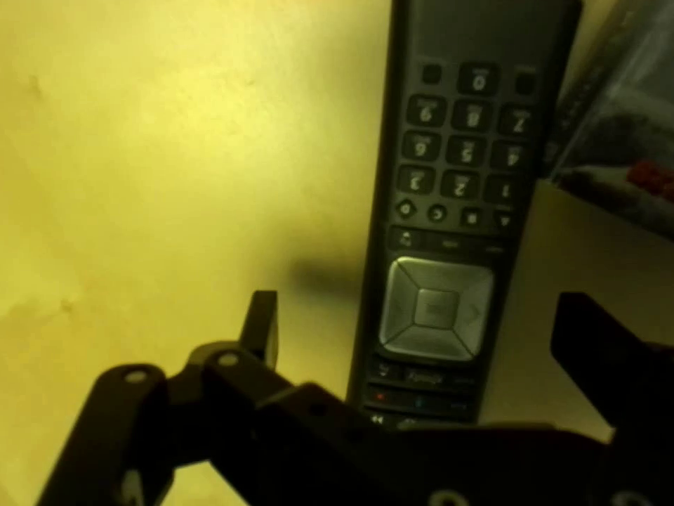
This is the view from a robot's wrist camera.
How far is point 547,93 from me, looking through this camera (millimetres)?
=> 142 millimetres
Compared with point 357,454, is point 220,83 farther from the camera? Yes or no?
=> yes
Give me the depth of point 104,205. Report lengths in millimetres.
=> 181 millimetres
Let me know the depth of point 34,121. Report lengths in millimetres.
=> 172 millimetres
how far apart point 547,93 and point 104,205
Report lengths in millimetres.
=> 148 millimetres
